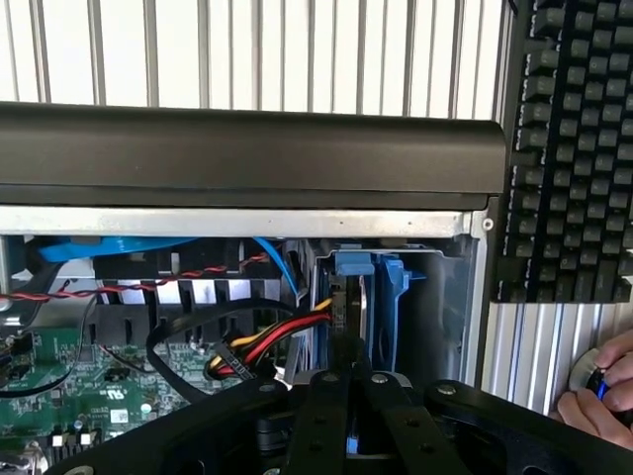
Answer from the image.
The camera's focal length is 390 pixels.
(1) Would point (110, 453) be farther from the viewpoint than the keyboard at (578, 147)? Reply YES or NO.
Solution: NO
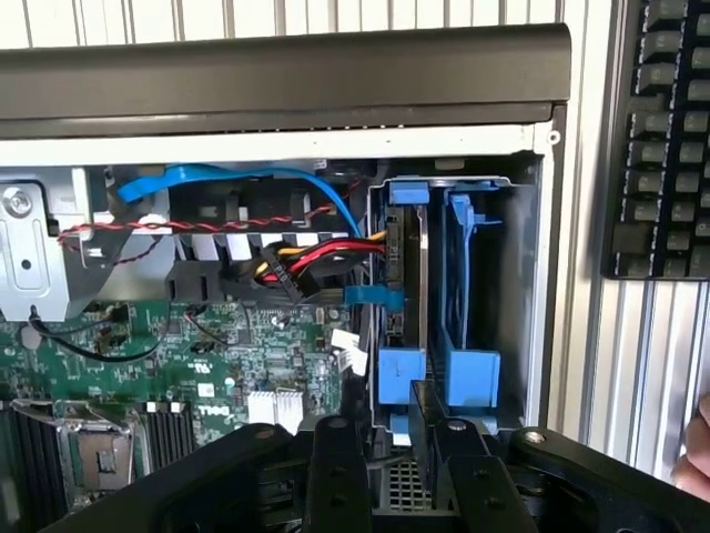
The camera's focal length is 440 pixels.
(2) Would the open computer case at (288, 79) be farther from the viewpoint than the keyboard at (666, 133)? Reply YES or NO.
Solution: NO
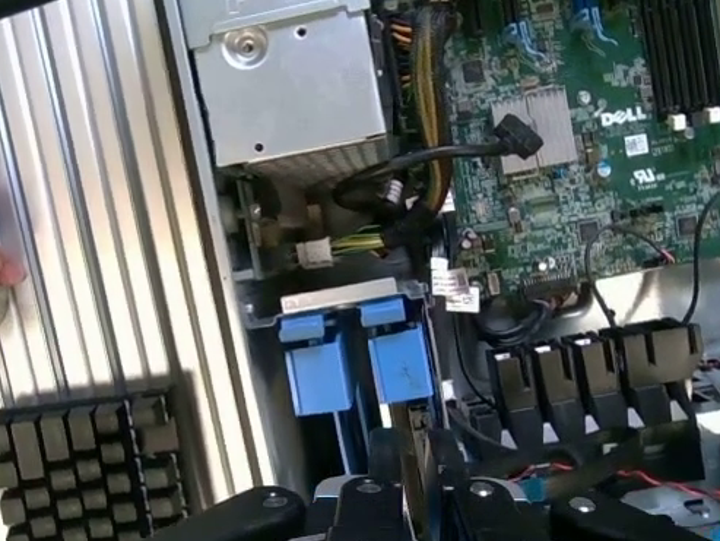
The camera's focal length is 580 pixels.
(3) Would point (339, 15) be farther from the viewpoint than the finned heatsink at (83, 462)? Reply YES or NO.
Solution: NO
